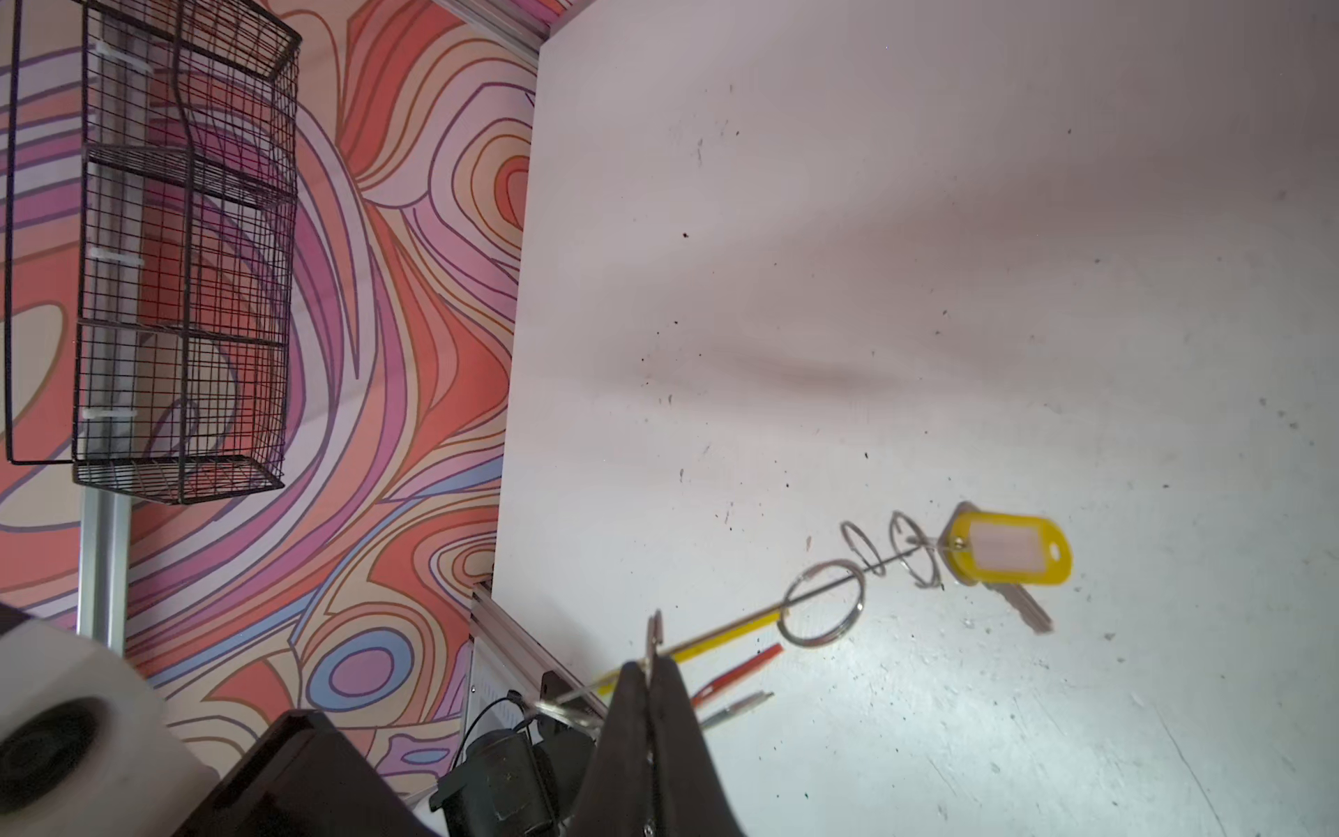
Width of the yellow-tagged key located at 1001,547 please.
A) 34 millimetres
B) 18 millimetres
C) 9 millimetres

A) 34 millimetres

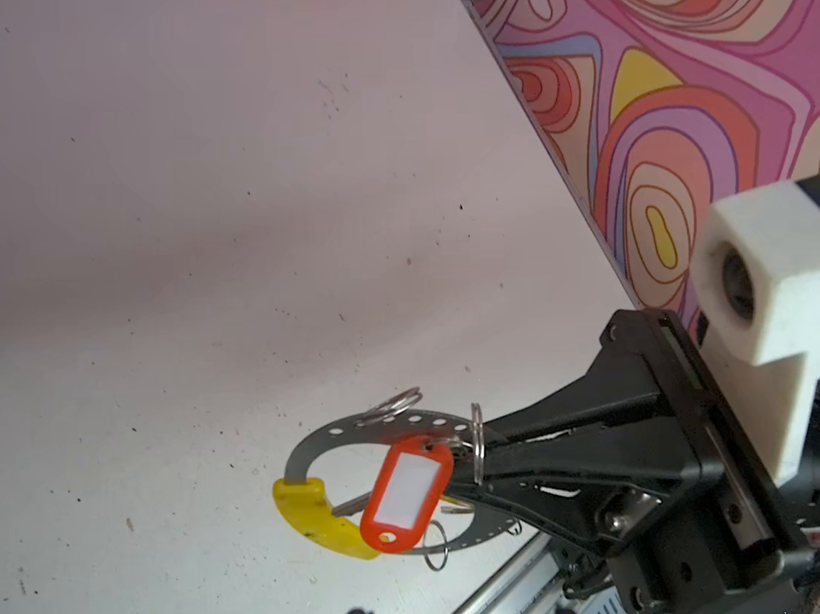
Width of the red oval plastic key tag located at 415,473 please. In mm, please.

22 millimetres

